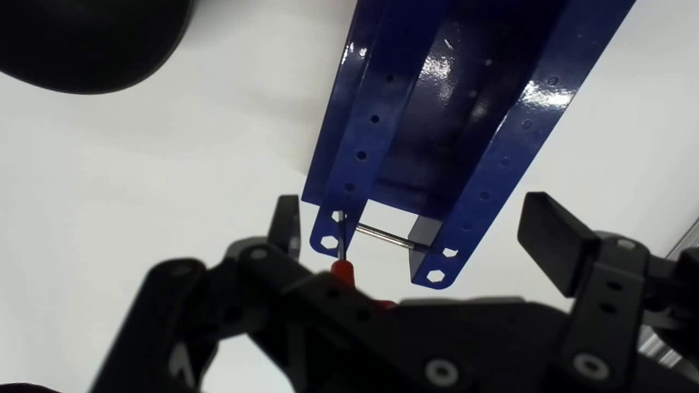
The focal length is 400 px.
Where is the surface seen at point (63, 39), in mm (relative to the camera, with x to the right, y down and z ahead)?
(-188, -104, 261)

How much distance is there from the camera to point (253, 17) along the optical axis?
0.284 meters

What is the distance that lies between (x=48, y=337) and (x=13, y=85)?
335 mm

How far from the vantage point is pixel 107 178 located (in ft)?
1.204

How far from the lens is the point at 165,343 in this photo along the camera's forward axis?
80 mm

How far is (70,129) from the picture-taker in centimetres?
34.5

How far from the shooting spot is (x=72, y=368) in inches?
20.81

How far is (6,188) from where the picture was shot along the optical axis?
38.6 cm

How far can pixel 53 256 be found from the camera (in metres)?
0.427

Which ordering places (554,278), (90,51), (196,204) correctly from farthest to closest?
(196,204) → (90,51) → (554,278)

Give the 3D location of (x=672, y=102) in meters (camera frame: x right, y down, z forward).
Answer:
(0.241, -0.072, 0.302)

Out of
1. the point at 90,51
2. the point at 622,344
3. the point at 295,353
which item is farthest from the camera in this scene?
the point at 90,51

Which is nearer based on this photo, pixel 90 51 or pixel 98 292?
pixel 90 51

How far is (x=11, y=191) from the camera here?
1.273ft

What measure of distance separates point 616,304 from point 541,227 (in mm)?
64

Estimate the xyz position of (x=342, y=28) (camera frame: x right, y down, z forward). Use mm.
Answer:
(-7, -122, 287)

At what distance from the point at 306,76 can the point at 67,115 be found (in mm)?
208

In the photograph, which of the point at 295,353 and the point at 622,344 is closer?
the point at 622,344

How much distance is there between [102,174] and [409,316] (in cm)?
37.2

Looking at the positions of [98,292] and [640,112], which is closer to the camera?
[640,112]

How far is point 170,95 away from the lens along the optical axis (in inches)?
12.49

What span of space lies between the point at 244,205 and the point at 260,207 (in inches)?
0.55

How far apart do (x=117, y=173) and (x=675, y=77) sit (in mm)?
459
